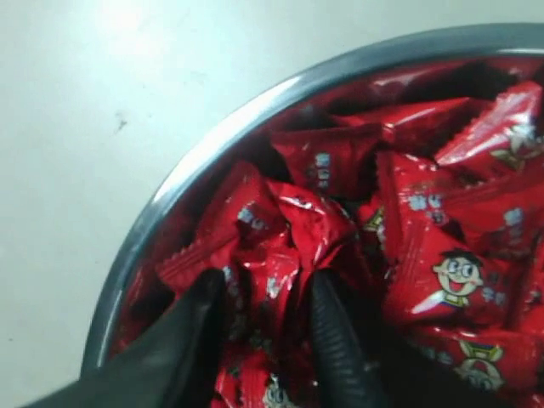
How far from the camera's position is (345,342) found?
80 mm

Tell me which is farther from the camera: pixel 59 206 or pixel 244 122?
pixel 59 206

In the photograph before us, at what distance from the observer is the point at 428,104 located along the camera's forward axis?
0.120m

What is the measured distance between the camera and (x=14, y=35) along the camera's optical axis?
0.205m

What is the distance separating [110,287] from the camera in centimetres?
13.5

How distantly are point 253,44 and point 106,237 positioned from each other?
10.3 centimetres

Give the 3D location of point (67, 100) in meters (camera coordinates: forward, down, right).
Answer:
(0.193, -0.039, -0.093)

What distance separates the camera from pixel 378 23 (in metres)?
0.152

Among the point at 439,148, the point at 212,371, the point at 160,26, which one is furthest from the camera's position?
the point at 160,26

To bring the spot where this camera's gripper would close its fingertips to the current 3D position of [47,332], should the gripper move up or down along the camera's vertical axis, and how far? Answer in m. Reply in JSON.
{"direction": "down", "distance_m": 0.034}

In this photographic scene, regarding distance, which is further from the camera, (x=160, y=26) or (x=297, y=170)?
(x=160, y=26)

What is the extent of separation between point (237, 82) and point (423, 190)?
0.086 meters

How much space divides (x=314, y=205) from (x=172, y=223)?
0.046m

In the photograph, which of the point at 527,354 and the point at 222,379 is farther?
the point at 222,379

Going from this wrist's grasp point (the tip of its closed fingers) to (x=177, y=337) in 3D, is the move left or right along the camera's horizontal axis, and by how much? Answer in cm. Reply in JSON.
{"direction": "left", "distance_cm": 1.7}

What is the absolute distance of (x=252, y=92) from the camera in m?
0.166

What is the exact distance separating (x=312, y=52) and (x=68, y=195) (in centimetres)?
12.4

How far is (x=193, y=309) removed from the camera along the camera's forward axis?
91 mm

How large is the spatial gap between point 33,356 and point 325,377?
15.4 centimetres

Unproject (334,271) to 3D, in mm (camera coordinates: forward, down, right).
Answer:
(114, 23, 17)

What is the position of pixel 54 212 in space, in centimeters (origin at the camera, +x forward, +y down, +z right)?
(19.2, 1.2, -9.8)

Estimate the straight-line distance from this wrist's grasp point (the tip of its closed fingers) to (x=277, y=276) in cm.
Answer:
1.0

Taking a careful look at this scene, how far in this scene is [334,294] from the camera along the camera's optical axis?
9.8 cm

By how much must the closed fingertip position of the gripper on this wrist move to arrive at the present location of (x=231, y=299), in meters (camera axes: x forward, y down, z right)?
(0.013, 0.004, -0.012)

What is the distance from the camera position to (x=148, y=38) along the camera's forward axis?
0.182m

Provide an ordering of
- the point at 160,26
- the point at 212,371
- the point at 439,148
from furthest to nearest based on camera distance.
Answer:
1. the point at 160,26
2. the point at 439,148
3. the point at 212,371

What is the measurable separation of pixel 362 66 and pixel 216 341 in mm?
82
